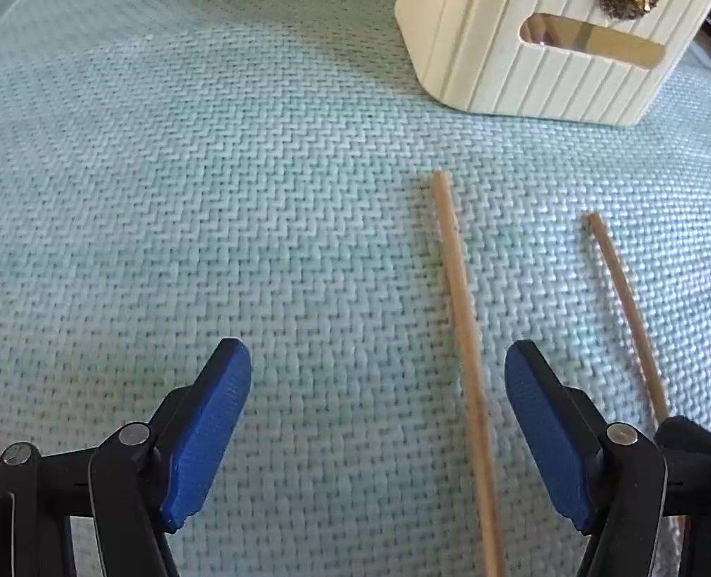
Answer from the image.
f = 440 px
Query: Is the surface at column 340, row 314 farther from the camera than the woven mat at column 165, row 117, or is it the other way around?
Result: The woven mat at column 165, row 117
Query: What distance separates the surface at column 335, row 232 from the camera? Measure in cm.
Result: 17.2 cm
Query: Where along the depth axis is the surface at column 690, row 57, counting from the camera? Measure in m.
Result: 0.313 m
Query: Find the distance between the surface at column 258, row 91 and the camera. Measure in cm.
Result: 20.6 cm
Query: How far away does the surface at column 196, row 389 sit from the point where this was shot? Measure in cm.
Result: 9.6 cm
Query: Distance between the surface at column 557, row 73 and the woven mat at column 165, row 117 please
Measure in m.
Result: 0.203 m
